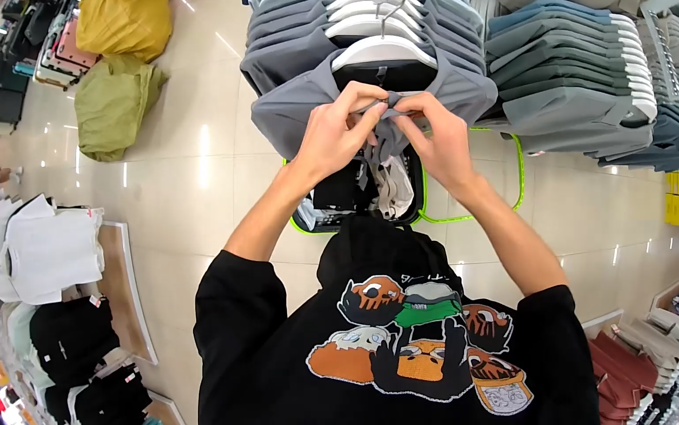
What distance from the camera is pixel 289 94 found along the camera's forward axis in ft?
1.22

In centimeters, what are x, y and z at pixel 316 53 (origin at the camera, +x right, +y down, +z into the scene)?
(-3.5, -22.4, 33.9)

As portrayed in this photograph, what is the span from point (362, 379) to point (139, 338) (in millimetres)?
2393

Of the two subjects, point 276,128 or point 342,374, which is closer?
point 342,374

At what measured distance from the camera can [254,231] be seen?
0.35 metres

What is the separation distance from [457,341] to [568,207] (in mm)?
1980

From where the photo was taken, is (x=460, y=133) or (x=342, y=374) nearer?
(x=342, y=374)

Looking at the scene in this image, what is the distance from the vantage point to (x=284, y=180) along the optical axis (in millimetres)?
348

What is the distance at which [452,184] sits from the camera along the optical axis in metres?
0.33

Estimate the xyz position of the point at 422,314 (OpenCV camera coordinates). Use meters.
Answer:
(0.107, 0.136, 0.330)

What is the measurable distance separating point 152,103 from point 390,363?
1886mm

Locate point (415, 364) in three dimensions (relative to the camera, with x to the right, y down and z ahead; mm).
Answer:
(74, 155, 237)

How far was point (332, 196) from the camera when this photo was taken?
3.667ft

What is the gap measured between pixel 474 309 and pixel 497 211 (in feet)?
0.54

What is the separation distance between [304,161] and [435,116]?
16.8 cm

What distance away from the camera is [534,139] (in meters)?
0.87

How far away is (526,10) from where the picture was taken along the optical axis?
38.8 centimetres

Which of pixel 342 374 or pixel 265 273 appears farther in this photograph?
pixel 265 273

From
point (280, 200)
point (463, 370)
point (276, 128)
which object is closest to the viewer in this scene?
point (463, 370)

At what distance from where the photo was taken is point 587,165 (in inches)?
52.65

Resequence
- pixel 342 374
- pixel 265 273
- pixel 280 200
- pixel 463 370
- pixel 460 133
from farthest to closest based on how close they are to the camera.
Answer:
pixel 265 273 > pixel 280 200 > pixel 460 133 > pixel 342 374 > pixel 463 370

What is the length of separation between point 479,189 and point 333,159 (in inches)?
7.61

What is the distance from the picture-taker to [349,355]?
0.28 meters
